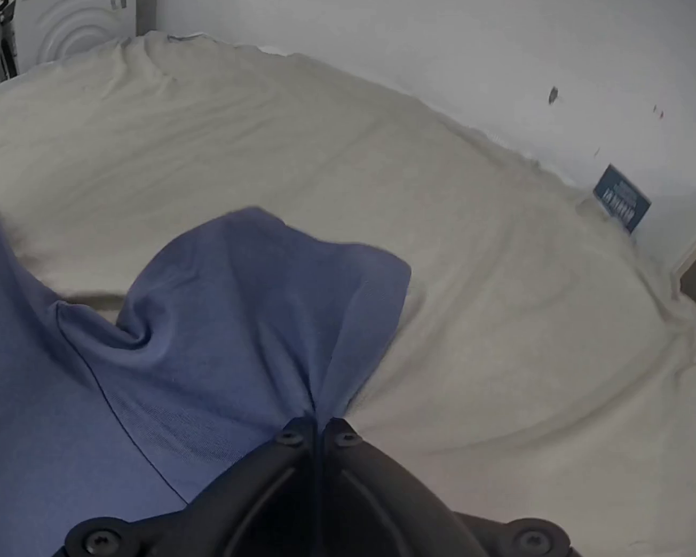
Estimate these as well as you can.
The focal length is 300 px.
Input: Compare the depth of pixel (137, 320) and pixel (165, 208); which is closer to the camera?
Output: pixel (137, 320)
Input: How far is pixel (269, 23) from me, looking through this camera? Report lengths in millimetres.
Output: 737 mm
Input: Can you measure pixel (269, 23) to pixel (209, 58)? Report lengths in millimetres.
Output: 461 mm
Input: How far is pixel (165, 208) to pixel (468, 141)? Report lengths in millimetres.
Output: 420 mm
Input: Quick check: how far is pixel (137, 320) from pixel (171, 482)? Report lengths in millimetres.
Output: 85 mm
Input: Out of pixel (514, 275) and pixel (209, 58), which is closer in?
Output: pixel (514, 275)
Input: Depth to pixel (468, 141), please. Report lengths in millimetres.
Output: 411 mm
